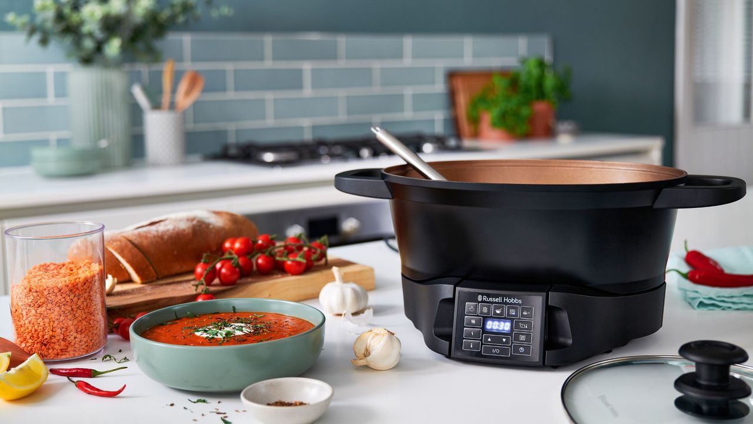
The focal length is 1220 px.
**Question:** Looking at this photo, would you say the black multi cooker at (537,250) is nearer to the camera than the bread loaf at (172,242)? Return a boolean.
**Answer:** True

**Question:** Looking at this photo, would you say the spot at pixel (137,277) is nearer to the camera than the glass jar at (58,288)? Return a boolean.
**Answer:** False

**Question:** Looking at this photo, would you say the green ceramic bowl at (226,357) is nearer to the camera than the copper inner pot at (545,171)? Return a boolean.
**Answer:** True

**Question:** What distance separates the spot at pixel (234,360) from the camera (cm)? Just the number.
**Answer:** 107

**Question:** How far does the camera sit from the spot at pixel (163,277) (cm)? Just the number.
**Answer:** 143

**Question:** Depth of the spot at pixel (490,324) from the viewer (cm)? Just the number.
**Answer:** 115

